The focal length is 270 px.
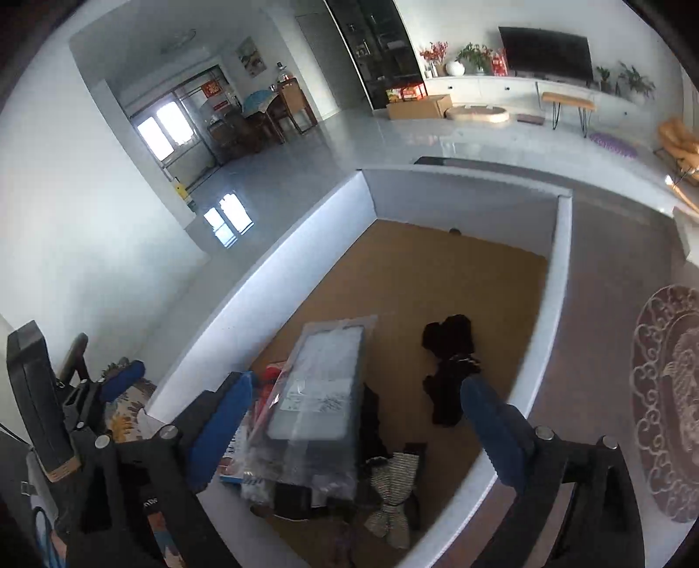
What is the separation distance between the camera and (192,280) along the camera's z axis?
1.730 meters

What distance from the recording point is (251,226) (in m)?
1.972

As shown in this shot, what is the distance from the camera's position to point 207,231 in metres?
2.324

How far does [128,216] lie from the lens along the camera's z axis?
116.9 cm

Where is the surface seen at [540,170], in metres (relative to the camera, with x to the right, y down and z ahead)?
(0.368, -0.257, 0.392)

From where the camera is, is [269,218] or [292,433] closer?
[292,433]

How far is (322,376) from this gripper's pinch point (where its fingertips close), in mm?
99

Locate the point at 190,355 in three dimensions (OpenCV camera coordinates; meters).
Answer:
(-0.184, 0.062, 0.259)

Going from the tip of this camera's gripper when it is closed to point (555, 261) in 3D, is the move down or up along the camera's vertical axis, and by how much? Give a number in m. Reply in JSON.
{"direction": "up", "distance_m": 0.068}

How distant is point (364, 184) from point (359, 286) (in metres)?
0.160

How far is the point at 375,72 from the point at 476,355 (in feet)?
11.282

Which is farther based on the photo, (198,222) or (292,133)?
(292,133)

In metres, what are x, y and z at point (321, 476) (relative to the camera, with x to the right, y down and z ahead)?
(-0.023, 0.122, 0.158)

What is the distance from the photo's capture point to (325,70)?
307.7cm

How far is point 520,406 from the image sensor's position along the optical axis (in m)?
0.126

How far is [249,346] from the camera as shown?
320 mm

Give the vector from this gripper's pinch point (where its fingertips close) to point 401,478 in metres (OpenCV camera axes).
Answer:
(0.032, 0.089, 0.029)

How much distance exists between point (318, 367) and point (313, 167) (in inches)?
97.72

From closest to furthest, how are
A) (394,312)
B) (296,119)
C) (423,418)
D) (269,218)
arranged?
(423,418) → (394,312) → (269,218) → (296,119)

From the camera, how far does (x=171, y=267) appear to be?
61.20 inches

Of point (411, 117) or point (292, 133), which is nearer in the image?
point (411, 117)

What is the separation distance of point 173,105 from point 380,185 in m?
5.412

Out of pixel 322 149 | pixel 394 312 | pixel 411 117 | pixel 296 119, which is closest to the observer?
pixel 394 312

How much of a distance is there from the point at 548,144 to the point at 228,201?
312.9 centimetres

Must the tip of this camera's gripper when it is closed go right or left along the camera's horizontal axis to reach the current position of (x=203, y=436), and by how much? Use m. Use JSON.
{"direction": "left", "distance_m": 0.048}

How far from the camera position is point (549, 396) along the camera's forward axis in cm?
19.3

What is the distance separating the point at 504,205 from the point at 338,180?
185.5 centimetres
